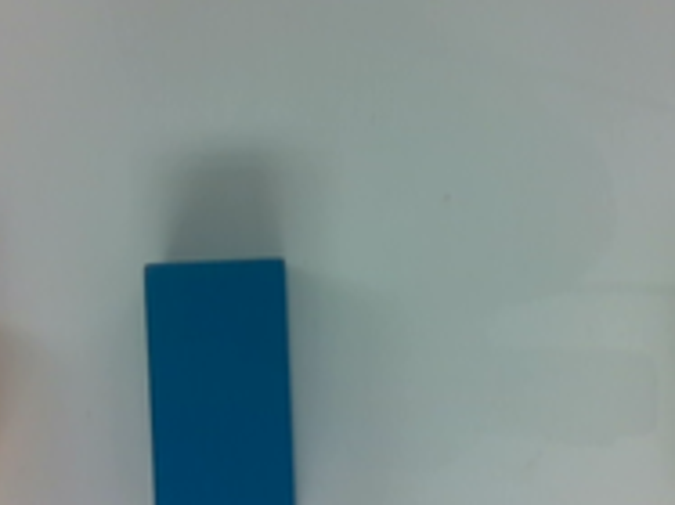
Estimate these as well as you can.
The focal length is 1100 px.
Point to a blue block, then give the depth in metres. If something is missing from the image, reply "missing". (221, 398), 0.226 m
